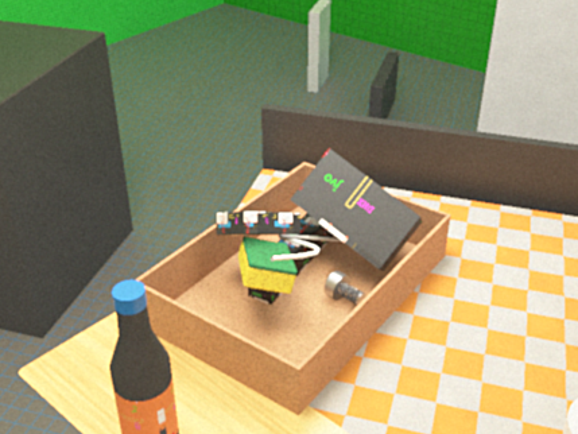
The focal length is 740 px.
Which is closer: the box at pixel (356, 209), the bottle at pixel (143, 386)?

The bottle sits closer.

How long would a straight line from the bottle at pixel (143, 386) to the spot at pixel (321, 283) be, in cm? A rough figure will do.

I get 39 centimeters.

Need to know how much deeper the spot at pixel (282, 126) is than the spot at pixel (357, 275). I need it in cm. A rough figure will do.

The spot at pixel (282, 126) is 23 centimeters farther back.

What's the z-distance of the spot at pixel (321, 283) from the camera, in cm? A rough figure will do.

105 centimeters from the camera.

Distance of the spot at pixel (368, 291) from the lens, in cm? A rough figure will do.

About 103 centimeters.

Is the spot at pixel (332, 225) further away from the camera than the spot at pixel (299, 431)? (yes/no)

Yes.

